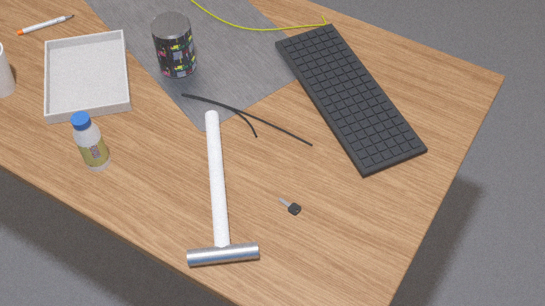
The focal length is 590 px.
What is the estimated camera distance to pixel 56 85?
1150 millimetres

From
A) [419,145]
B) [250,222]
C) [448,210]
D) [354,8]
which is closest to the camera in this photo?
[250,222]

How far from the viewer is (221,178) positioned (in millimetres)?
997

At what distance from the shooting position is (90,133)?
96.4 cm

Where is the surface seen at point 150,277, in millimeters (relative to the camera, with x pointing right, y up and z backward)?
(-371, -381, -1809)

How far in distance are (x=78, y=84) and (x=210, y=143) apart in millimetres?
311

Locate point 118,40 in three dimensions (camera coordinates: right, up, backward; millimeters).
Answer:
(-316, 231, -1221)

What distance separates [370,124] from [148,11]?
0.552 metres

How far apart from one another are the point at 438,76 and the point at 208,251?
0.575 m

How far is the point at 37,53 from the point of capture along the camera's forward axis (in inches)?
47.57

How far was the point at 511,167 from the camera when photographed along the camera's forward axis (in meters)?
2.035

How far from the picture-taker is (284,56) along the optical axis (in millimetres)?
1179

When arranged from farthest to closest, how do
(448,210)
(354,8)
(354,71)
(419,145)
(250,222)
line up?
(354,8)
(448,210)
(354,71)
(419,145)
(250,222)

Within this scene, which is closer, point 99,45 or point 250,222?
point 250,222

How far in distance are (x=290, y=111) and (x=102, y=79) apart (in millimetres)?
374

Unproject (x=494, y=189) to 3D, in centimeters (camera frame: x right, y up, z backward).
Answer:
(74.2, -12.3, -198.3)

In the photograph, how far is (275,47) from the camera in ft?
3.962

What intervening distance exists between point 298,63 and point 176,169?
0.323 metres

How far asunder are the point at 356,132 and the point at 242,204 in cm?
24.6

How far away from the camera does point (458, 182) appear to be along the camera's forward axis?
2.001 metres

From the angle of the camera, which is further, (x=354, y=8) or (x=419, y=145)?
(x=354, y=8)

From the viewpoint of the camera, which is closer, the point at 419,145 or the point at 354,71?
the point at 419,145

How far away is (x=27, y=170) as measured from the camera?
1.039m
